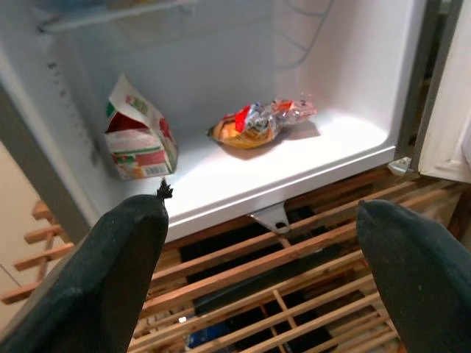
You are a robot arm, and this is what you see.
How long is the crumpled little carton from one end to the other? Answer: 12.2 cm
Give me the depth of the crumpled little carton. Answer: 34.3 cm
